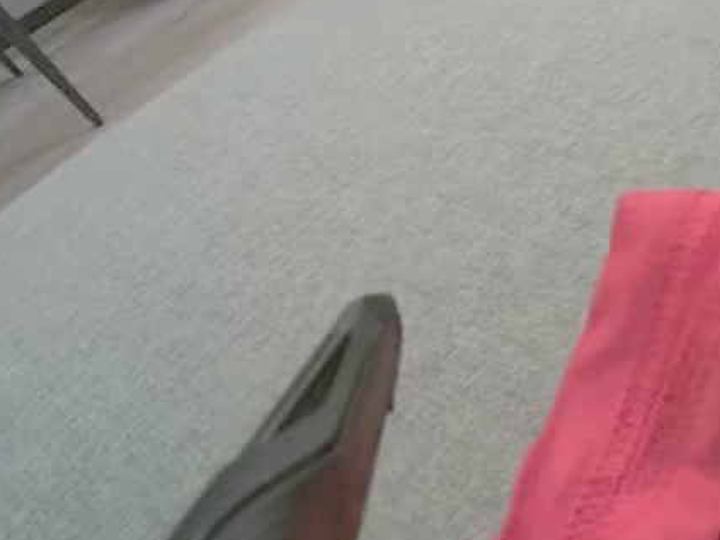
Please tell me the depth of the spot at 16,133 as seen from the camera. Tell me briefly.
Its depth is about 70.0in.
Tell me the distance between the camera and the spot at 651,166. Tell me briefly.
About 9.2in.
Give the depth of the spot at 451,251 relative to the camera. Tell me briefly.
9.8in from the camera.
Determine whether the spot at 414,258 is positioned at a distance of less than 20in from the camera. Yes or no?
Yes.
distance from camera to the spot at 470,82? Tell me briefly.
12.8in from the camera.
